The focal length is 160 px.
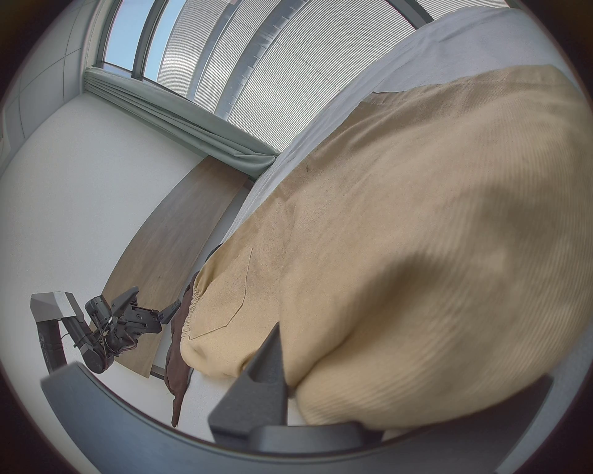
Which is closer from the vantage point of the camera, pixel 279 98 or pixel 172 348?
pixel 172 348

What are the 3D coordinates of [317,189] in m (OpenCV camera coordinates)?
(0.026, -0.057, 0.182)

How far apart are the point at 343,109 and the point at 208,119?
105.7 cm

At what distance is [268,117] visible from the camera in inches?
36.28

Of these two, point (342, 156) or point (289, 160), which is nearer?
point (342, 156)

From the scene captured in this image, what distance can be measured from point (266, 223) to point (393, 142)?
19.4 centimetres

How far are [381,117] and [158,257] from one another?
1.038 m

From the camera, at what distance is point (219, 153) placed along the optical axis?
102.8 cm

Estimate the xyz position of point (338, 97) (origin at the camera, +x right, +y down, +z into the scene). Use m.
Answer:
(0.178, -0.579, 0.519)

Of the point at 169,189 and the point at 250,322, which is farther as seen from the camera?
the point at 169,189

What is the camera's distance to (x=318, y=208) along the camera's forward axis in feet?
0.507

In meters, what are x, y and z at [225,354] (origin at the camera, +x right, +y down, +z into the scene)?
(-0.074, 0.122, 0.137)

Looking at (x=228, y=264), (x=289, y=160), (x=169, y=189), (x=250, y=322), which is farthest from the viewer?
(x=169, y=189)

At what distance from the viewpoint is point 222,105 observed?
860mm

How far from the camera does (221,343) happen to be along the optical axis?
0.490 feet

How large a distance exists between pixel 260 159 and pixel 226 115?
422 millimetres

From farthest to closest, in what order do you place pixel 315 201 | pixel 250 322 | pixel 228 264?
pixel 228 264 > pixel 315 201 > pixel 250 322

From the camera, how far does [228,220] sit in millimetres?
1038

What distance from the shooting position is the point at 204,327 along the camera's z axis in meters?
0.188

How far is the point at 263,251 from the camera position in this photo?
19.9 centimetres

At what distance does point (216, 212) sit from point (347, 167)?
1.042m

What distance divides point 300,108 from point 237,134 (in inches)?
18.21

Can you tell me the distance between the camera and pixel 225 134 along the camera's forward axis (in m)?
0.967
